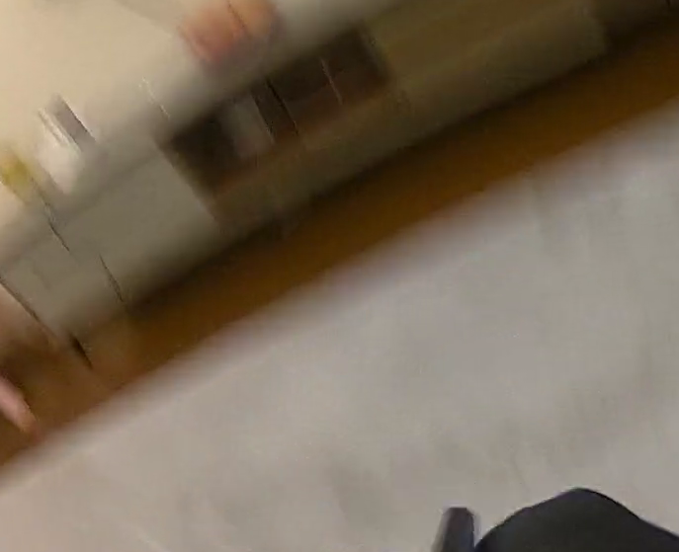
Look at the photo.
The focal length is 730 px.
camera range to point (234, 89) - 172 cm.
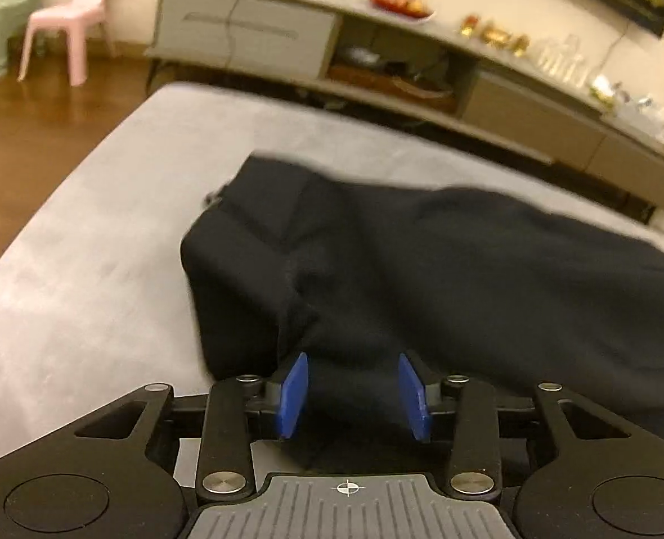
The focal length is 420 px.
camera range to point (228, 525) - 5 cm.
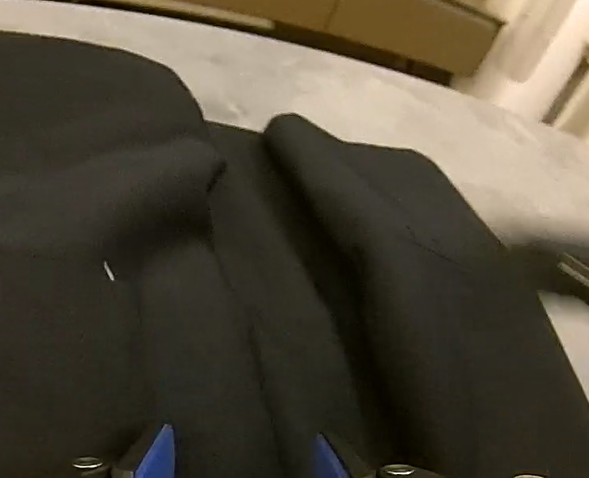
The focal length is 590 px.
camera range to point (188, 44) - 39 cm.
